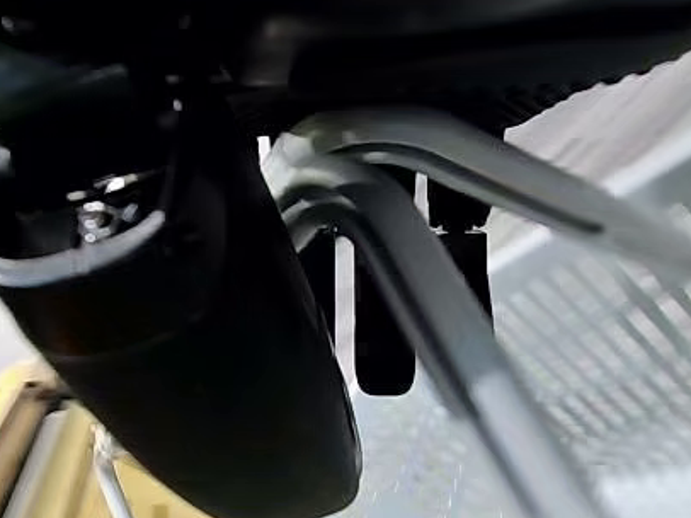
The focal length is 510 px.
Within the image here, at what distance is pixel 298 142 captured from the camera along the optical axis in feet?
0.249

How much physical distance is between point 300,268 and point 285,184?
0.68 inches

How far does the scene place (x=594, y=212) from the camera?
3.75 inches

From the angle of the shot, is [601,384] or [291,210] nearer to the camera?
[291,210]

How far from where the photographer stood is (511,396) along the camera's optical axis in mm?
79

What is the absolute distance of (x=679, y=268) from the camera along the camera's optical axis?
0.433ft

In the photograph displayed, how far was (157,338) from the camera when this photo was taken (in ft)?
0.170

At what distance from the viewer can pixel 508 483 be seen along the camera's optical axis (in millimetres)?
91

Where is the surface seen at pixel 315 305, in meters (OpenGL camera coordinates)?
(-0.004, -0.006, -0.068)

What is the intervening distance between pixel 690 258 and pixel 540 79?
9.5cm

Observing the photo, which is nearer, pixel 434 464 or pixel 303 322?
pixel 303 322

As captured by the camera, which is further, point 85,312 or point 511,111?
point 511,111

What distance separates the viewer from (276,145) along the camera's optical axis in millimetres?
78

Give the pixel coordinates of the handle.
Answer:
[480,358]

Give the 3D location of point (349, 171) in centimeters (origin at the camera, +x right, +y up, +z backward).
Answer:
(0.1, 1.3, -7.6)

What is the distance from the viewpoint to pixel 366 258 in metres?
0.078

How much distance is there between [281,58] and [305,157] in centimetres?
2.1
